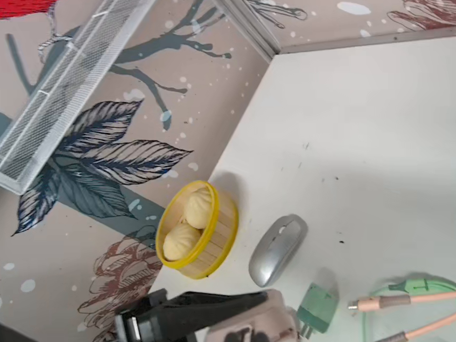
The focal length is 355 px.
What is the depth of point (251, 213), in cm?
65.7
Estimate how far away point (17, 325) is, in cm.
66.9
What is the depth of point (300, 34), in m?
0.831
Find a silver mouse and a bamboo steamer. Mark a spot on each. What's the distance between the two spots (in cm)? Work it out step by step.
Silver mouse: pixel (277, 249), depth ≈ 54.6 cm
Bamboo steamer: pixel (219, 241), depth ≈ 63.0 cm
Difference across the image ≈ 9.6 cm
Depth difference = 63.0 - 54.6 = 8.4 cm
Total distance = √(difference across the image² + depth difference²) = √(9.6² + 8.4²) = 12.8 cm
